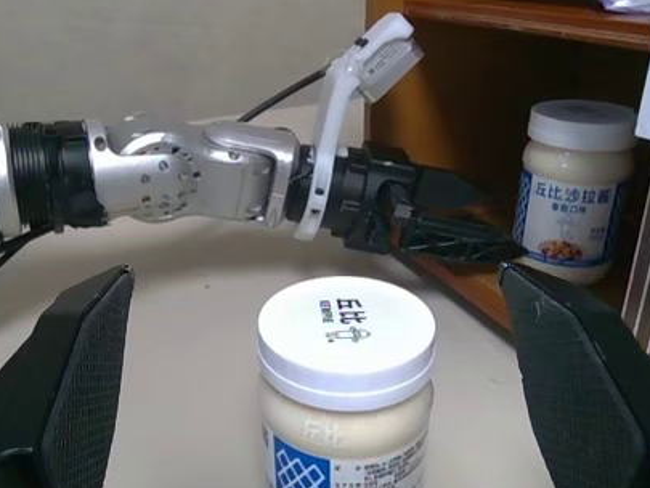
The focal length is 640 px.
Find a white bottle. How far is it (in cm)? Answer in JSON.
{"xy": [347, 342], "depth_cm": 19.2}
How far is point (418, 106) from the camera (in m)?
0.404
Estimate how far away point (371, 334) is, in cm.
19.5
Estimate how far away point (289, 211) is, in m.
0.363
